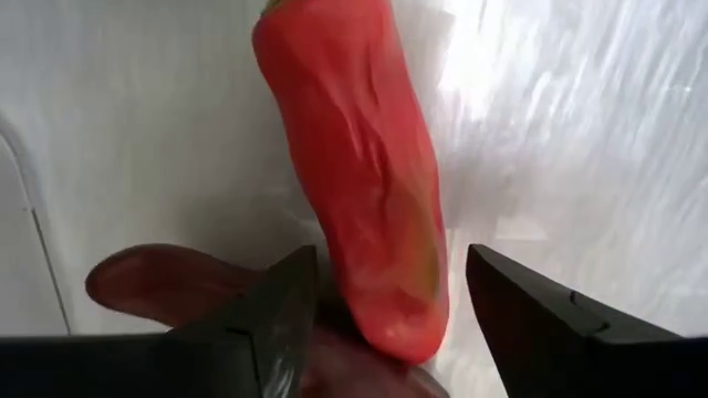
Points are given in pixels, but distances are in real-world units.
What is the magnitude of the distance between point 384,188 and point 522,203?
0.056m

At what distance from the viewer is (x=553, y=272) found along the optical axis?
0.410ft

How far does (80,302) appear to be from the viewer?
0.138 meters

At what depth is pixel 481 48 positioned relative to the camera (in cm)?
10.4

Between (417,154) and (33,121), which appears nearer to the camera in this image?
(417,154)

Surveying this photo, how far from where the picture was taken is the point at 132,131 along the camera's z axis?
116 millimetres

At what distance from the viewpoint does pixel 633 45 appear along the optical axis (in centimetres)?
10.2

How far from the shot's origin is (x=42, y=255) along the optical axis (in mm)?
133

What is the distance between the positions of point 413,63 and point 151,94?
0.082 m

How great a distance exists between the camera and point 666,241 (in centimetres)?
12.0

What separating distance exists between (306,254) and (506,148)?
0.228 feet

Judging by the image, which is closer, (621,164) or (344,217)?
(344,217)

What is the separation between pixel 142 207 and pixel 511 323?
12.1 centimetres

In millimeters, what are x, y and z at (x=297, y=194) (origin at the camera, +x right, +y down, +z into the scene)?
(-20, -2, 120)

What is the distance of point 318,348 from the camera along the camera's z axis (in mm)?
102

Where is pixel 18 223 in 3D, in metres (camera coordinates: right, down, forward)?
(-0.122, 0.008, 0.129)
